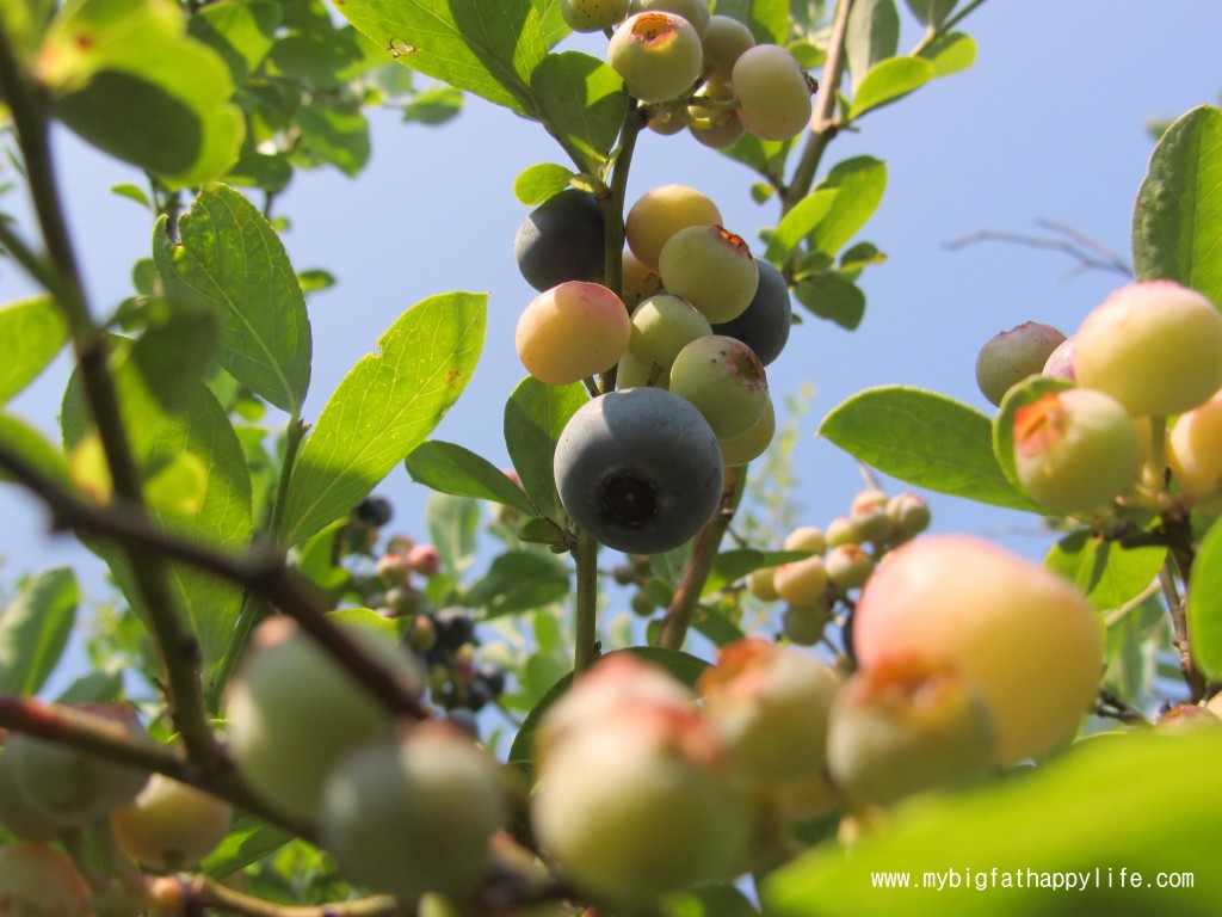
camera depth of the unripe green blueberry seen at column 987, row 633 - 9.0 cm
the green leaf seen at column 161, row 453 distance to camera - 13.9 cm
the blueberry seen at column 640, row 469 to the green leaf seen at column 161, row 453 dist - 4.1 cm
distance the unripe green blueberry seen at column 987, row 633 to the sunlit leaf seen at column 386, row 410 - 7.0 cm
